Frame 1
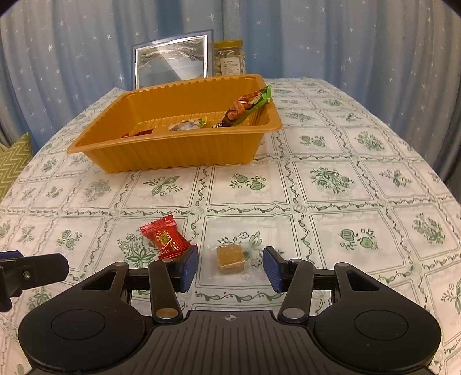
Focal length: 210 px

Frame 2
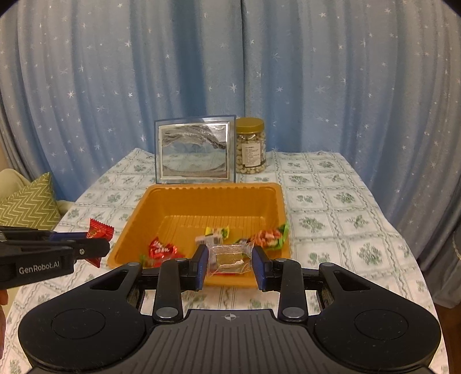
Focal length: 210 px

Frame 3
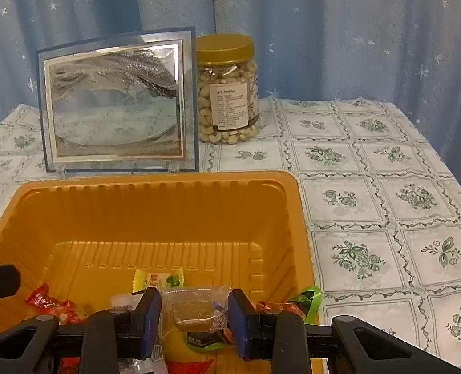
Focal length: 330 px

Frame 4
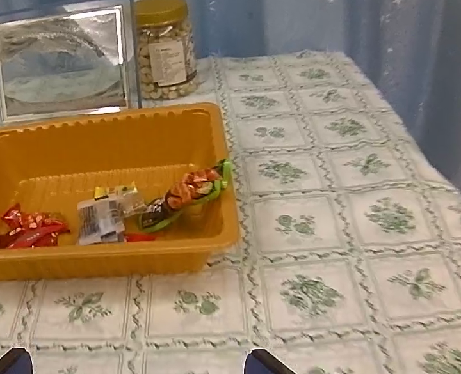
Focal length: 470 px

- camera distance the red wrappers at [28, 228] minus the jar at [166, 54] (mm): -214
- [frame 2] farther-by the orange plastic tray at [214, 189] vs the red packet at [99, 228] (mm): 226
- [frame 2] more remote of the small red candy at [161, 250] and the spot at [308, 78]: spot at [308, 78]
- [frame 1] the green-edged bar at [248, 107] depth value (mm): 245
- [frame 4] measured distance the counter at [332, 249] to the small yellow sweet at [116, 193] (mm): 226
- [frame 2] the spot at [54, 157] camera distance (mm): 855
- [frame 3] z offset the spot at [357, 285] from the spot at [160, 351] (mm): 77
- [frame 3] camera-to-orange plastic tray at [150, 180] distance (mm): 285
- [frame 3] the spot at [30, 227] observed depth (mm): 287
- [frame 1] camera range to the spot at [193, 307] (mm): 142
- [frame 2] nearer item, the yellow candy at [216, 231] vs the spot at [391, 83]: yellow candy at [216, 231]
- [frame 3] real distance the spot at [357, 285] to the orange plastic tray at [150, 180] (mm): 206
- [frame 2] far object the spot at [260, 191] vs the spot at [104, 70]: spot at [104, 70]
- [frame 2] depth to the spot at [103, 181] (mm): 616
